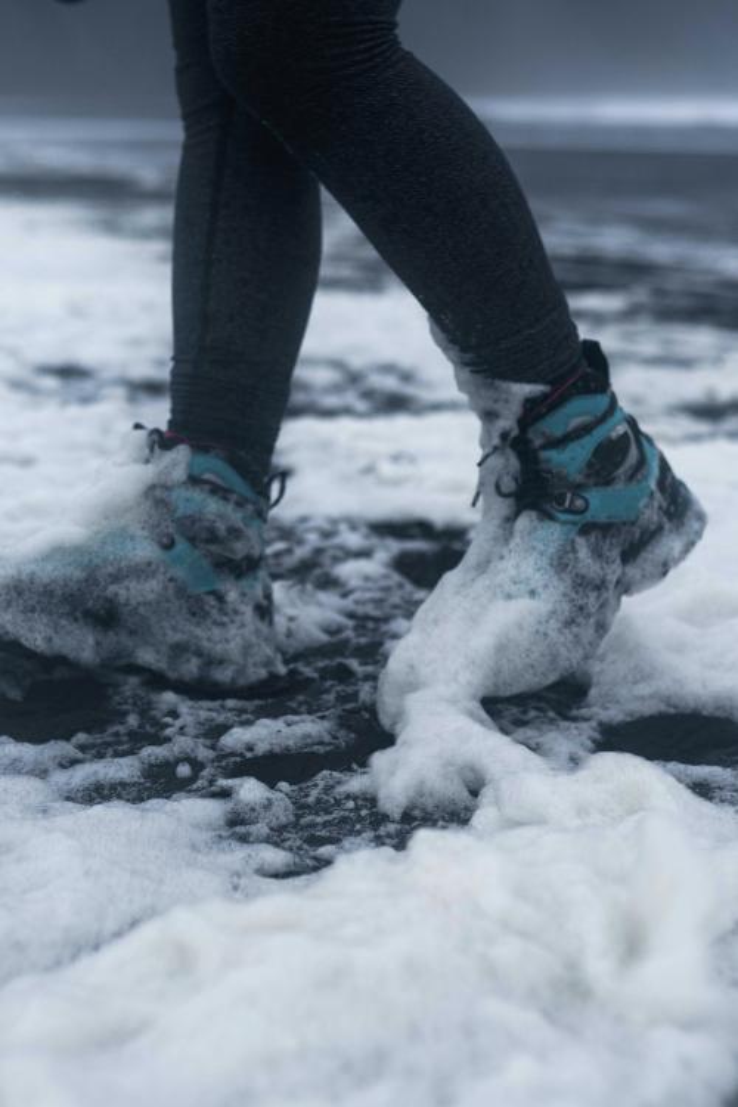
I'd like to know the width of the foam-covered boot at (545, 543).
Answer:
0.4ft
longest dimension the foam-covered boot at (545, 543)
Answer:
0.9ft
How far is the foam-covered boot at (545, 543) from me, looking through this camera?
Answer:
4.2ft
